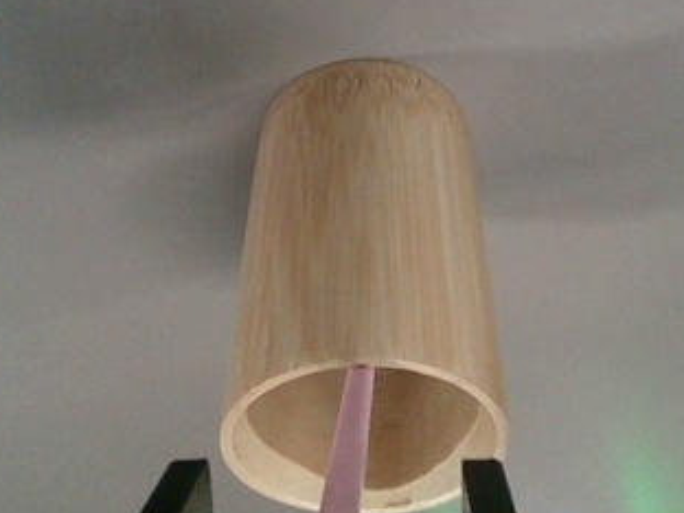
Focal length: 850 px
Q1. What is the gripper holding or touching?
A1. A pink stick extends from between the gripper fingers, but it isn't clear whether they are gripping it.

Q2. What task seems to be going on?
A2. It looks like a thin pink stick is being put into or taken out of a wooden cup.

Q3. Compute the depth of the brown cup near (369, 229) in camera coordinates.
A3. Roughly 238 mm

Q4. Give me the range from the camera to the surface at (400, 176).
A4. Roughly 255 mm

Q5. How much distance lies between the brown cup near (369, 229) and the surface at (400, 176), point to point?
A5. Roughly 26 mm

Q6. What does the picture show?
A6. A light wooden cylinder with an open end lies on a plain grey surface, with a thin pink stick at its opening and two dark gripper fingers at the bottom edge.

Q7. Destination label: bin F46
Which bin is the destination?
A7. Bin F46

